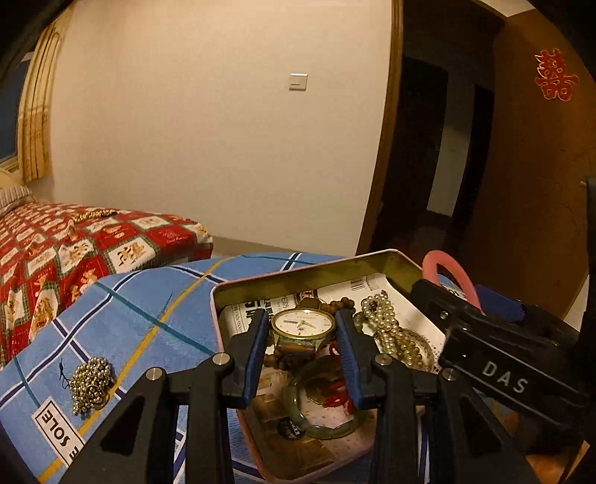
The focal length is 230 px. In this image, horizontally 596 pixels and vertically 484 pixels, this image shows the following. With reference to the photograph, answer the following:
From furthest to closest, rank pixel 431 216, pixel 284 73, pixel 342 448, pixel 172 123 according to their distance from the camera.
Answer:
pixel 431 216 > pixel 172 123 > pixel 284 73 > pixel 342 448

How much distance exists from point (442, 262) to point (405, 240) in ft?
6.836

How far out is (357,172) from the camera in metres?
1.109

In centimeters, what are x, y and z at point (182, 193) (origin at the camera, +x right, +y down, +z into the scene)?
(-75.2, -40.8, 128.9)

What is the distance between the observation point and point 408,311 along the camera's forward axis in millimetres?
220

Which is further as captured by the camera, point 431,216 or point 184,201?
point 431,216

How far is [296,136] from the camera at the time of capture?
105.5 cm

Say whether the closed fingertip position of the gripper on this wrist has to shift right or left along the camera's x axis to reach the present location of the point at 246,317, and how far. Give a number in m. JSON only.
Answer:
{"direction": "left", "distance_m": 0.048}

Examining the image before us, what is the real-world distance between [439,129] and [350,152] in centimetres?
203.4

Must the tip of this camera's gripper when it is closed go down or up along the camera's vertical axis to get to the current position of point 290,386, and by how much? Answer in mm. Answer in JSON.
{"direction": "down", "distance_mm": 57}

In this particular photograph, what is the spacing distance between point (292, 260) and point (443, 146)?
2.936m

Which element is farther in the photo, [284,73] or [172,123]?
[172,123]

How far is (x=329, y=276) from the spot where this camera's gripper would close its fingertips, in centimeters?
10.2

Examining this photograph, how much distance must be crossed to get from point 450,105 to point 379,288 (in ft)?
9.984

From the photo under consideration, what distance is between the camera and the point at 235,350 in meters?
0.085

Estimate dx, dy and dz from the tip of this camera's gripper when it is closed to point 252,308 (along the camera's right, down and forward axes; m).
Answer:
(-0.043, 0.012, 0.072)

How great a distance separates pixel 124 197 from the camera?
134.9cm

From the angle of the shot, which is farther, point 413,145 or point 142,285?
point 413,145

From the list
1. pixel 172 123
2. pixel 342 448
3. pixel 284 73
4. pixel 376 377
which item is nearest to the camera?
pixel 376 377

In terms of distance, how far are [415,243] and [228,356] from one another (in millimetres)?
2261

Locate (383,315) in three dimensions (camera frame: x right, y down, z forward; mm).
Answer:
(77, 55, 200)

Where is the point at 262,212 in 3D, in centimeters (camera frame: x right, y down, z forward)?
(-22.2, -26.1, 129.6)

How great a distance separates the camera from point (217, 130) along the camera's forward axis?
1071 mm

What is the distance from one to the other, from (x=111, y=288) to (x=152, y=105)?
147.4cm

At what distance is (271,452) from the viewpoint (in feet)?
0.346

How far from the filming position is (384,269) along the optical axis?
0.257 m

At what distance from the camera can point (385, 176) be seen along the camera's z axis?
109.4 centimetres
